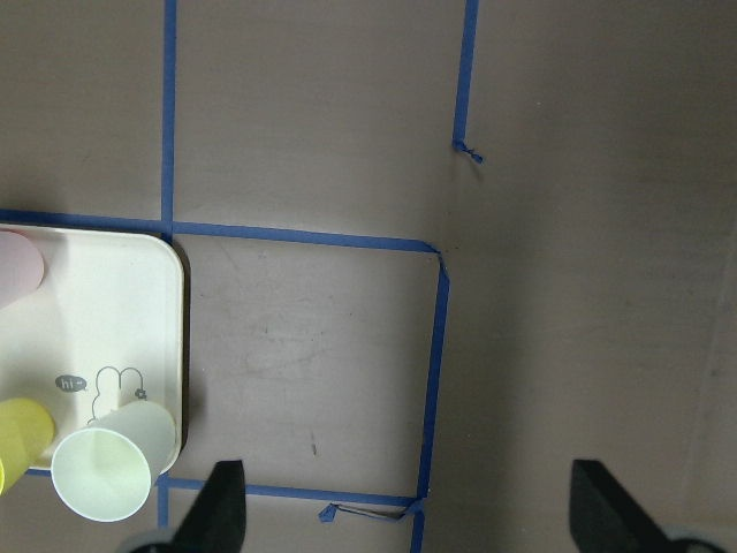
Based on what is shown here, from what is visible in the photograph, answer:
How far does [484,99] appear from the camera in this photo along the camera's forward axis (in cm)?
43.5

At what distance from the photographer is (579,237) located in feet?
1.48

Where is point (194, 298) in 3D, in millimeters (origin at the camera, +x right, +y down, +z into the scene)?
(-155, 18, 466)

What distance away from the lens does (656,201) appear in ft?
1.46

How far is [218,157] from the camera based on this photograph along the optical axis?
445mm

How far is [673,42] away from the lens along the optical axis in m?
0.42

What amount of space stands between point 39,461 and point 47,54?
35.6cm

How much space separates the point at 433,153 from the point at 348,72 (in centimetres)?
9.5

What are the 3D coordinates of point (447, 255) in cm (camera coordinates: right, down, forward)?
(6.5, -2.0, 45.6)

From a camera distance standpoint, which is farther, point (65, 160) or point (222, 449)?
point (222, 449)

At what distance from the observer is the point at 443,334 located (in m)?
0.47

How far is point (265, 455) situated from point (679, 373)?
0.38 metres

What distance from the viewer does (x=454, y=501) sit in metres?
0.49

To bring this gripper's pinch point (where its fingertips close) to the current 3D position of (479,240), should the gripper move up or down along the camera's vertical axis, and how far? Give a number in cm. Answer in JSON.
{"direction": "up", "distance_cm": 9.0}

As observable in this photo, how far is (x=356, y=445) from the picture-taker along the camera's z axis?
19.11 inches

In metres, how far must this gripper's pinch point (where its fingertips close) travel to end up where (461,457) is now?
0.35

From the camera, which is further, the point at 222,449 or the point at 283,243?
the point at 222,449

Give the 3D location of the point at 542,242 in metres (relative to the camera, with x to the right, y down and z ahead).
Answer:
(0.145, -0.031, 0.453)

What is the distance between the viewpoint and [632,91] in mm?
432

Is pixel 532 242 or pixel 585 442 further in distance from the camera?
pixel 585 442

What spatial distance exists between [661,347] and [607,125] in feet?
0.65

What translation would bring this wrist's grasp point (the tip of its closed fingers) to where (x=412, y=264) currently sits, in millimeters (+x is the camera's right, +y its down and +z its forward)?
(23, -70, 297)

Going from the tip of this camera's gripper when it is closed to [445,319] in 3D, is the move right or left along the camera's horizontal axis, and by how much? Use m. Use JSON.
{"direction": "right", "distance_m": 0.052}

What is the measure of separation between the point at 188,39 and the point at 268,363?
27.8 centimetres

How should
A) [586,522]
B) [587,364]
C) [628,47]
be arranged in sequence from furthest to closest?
[587,364] → [628,47] → [586,522]

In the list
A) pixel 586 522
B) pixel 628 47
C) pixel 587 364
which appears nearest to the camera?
pixel 586 522

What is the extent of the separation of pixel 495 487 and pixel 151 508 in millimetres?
321
